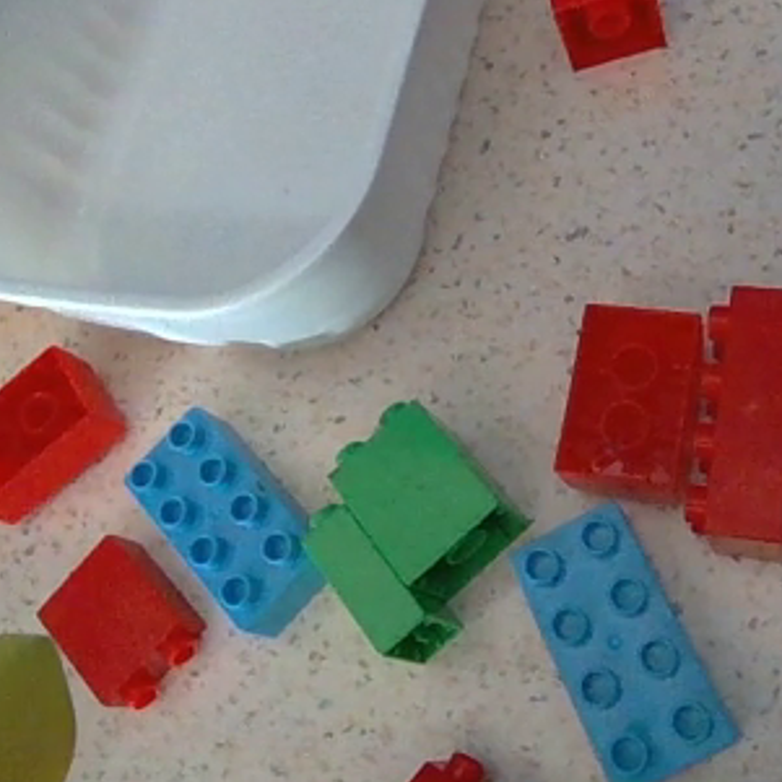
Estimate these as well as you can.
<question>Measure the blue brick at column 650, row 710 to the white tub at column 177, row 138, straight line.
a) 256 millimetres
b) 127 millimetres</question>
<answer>a</answer>
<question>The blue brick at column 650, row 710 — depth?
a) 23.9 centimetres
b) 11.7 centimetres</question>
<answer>a</answer>
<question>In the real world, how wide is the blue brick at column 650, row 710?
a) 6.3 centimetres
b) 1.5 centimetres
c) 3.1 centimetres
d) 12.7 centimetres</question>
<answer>c</answer>
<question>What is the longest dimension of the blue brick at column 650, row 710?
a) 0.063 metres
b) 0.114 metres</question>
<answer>a</answer>
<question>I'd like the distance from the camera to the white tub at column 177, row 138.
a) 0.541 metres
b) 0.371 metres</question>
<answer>b</answer>
